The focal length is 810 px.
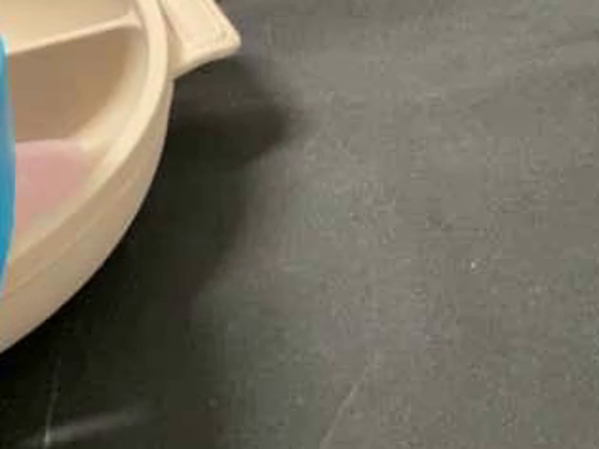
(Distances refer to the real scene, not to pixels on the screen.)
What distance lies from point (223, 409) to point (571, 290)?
3.43 inches

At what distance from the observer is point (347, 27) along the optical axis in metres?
0.27

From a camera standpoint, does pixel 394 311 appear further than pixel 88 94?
No

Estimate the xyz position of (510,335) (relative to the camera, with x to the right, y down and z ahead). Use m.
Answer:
(0.048, 0.026, 0.192)

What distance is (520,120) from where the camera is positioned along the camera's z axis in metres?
0.24

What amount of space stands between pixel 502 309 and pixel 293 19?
0.13 meters

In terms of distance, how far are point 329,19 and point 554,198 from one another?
10.3 cm

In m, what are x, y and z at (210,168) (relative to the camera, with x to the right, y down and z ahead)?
(-0.026, -0.016, 0.234)

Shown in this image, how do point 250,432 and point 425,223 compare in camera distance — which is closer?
point 250,432

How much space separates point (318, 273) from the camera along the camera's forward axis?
0.679 feet

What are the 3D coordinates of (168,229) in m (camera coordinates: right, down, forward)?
(-0.036, 0.001, 0.220)

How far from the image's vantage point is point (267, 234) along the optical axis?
0.710ft

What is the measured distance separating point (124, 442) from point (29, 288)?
0.04 m

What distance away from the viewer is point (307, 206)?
222 mm

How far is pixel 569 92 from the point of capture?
244 millimetres

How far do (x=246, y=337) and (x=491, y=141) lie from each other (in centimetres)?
9.2

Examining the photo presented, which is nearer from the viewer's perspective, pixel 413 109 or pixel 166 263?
pixel 166 263

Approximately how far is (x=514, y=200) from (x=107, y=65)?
0.376 ft

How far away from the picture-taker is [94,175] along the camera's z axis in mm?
166

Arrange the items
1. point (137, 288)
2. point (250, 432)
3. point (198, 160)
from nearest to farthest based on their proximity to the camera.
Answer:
point (250, 432)
point (137, 288)
point (198, 160)

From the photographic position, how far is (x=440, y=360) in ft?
0.62

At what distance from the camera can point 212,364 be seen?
0.19 metres

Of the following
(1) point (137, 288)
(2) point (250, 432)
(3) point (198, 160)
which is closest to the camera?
(2) point (250, 432)
